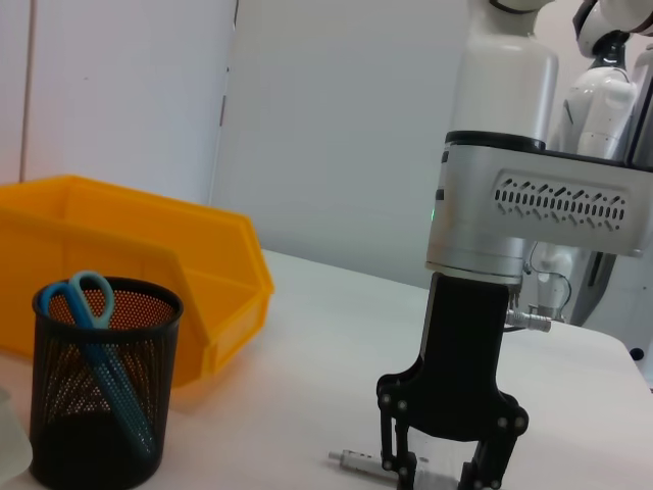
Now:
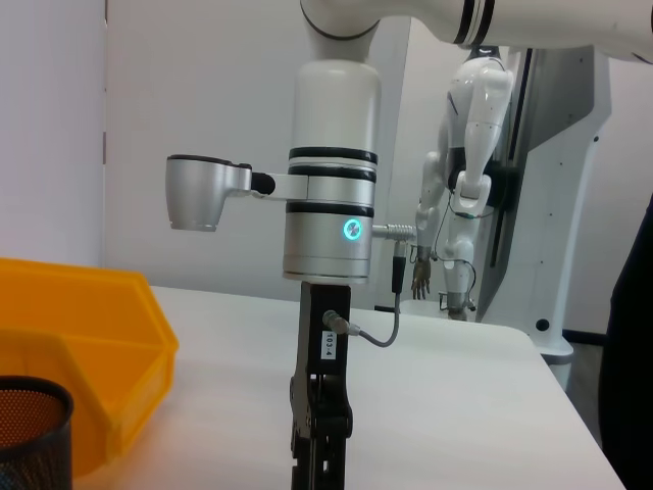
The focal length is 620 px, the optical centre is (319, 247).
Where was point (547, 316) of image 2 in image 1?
[642, 346]
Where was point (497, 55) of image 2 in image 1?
[622, 66]
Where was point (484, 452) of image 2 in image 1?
[565, 439]
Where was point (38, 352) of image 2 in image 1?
[154, 264]
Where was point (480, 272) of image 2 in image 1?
[576, 289]
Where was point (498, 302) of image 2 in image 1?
[591, 324]
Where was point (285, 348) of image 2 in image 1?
[371, 316]
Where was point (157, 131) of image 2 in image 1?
[273, 98]
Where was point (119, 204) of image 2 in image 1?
[229, 166]
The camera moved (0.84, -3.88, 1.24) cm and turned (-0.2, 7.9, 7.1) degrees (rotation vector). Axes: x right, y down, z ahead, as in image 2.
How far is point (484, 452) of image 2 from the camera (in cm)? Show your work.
In image 1: (565, 439)
Lens distortion: small
Corrected for the turn = (565, 439) rotated by (0.2, -7.9, -7.1) degrees = (491, 403)
Parallax in y = 403 - 452 = -49 px
Pixels from centre = 403 - 247 = 156 px
Depth = (focal length * move down - pixels from centre * move ahead) / parallax = (620 * (-3.88) - 156 * 1.24) / (-49) = (-2405.6 - 193.44) / (-49) = -2599.04 / (-49) = 53.0 cm
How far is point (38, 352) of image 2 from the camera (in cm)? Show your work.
In image 1: (154, 264)
Lens distortion: small
Corrected for the turn = (154, 264) rotated by (0.2, -7.9, -7.1) degrees = (62, 289)
Parallax in y = 289 - 352 = -63 px
Pixels from centre = 289 - 247 = 42 px
Depth = (focal length * move down - pixels from centre * move ahead) / parallax = (620 * (-3.88) - 42 * 1.24) / (-63) = (-2405.6 - 52.08) / (-63) = -2457.68 / (-63) = 39.0 cm
